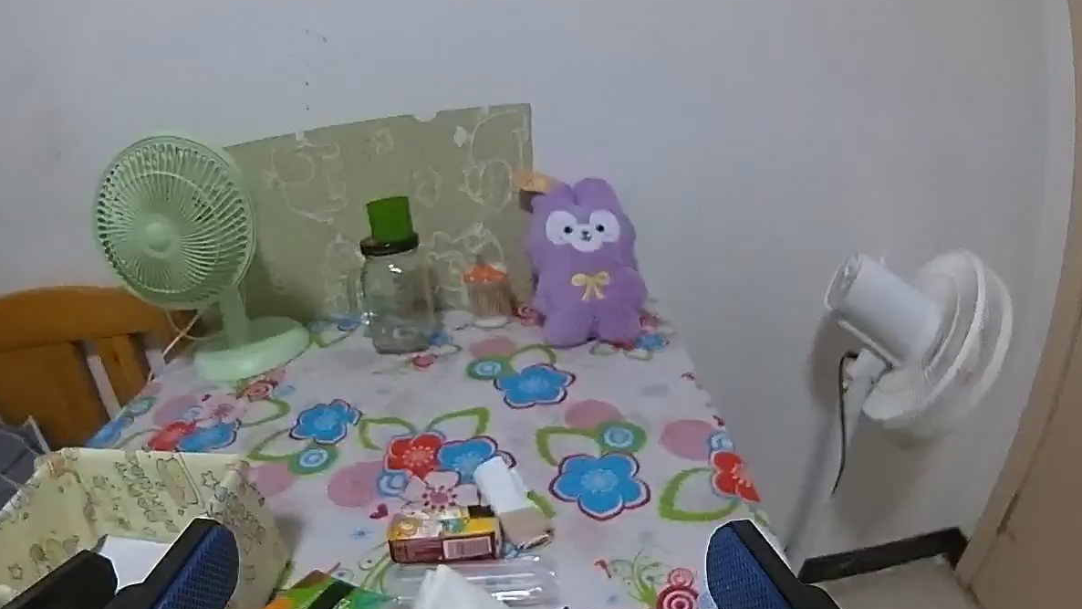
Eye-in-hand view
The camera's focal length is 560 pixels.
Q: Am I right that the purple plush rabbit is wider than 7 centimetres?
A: yes
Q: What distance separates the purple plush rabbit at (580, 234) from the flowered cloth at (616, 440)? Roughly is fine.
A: 28 centimetres
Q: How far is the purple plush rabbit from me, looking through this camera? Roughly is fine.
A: 65 centimetres
